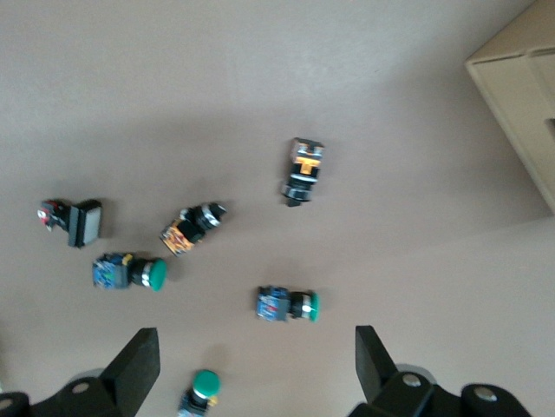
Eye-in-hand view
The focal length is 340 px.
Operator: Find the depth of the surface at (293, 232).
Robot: 0.424 metres.
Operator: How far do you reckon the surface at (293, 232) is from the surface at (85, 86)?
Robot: 0.285 metres.
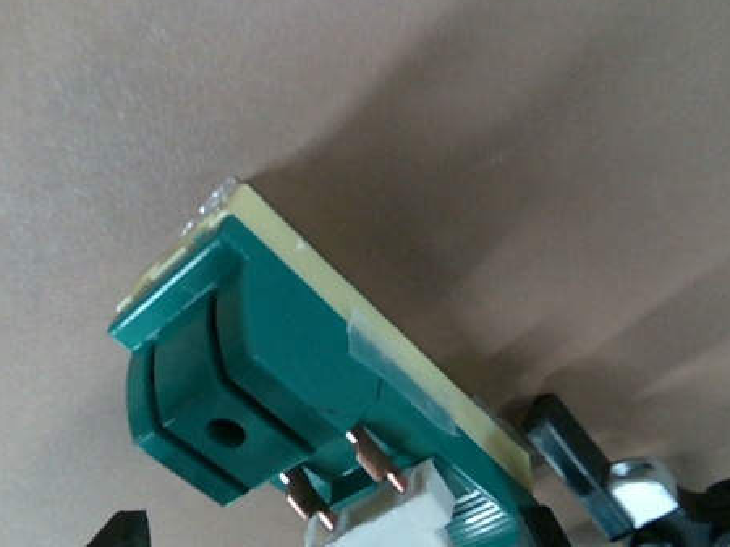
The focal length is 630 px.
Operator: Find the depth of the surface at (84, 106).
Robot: 0.146 metres.
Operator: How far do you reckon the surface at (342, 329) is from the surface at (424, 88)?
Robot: 0.057 metres.
